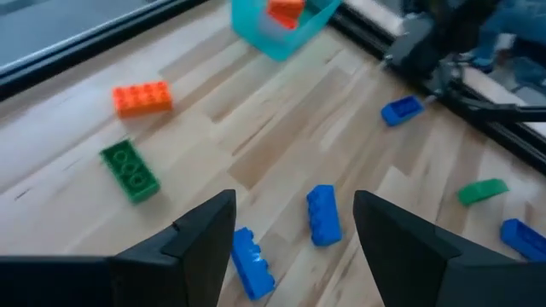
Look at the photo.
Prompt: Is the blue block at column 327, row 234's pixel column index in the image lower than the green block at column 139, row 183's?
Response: no

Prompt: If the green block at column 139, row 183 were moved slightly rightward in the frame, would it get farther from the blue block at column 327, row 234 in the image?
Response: no

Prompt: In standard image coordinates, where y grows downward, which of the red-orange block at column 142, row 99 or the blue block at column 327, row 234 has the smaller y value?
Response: the red-orange block

